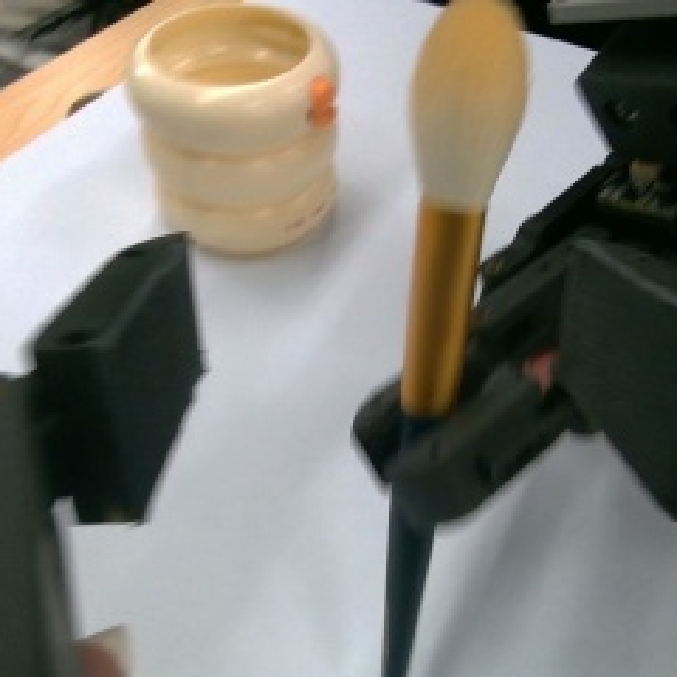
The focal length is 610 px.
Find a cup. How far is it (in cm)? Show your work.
Location: (266, 187)
Endpoints: (142, 128), (334, 128)
Apparent size = 334 - 142 = 192 px
Real size: about 9.2 cm
Distance = focal length * real size / apparent size = 610 * 9.2 / 192 = 29.2 cm
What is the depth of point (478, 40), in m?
0.098
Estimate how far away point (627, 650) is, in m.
0.227
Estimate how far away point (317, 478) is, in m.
0.265
